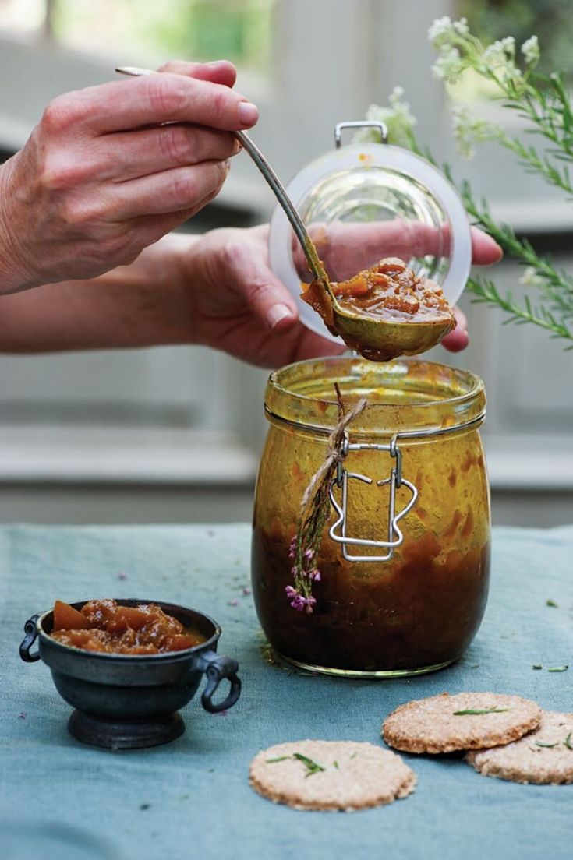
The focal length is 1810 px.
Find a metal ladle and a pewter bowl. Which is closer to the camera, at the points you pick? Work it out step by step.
Metal ladle: at (345, 321), depth ~ 84.1 cm
Pewter bowl: at (133, 681), depth ~ 73.4 cm
Depths: 73.4 < 84.1
Closer: pewter bowl
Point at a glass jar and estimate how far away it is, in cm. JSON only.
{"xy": [433, 530], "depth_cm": 81.2}
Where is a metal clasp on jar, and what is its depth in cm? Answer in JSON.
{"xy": [392, 515], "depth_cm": 77.7}
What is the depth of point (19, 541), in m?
1.003
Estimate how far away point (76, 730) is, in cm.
76.8
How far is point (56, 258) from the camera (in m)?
0.873
